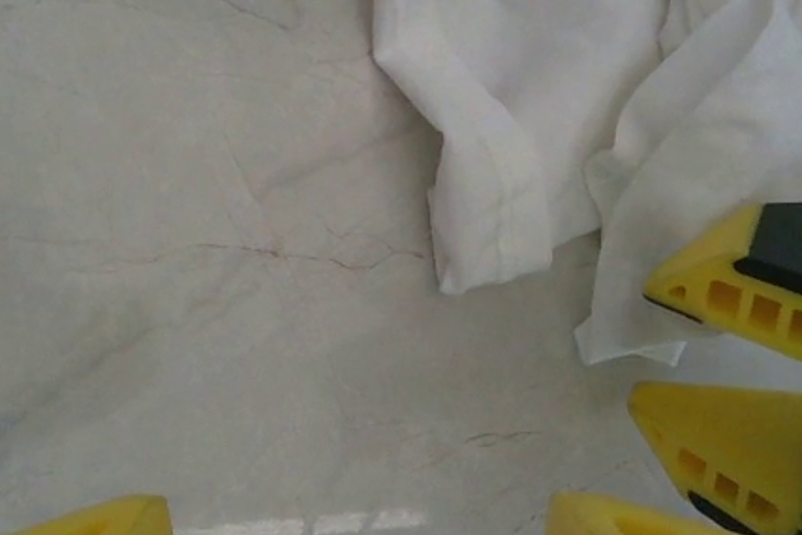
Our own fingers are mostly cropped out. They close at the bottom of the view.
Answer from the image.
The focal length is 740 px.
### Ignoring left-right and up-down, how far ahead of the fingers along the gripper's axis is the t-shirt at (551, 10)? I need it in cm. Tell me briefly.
The t-shirt at (551, 10): 19.4 centimetres.

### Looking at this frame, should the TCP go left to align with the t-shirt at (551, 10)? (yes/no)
No

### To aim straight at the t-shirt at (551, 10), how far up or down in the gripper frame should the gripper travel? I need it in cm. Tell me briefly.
That's 3.7 centimetres up, gripper frame.

